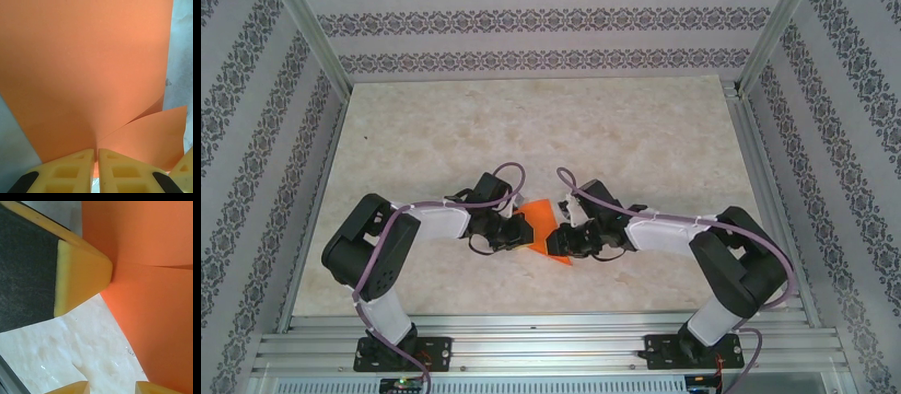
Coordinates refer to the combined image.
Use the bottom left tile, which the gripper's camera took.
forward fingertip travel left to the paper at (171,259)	29 millimetres.
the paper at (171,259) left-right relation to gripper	Right.
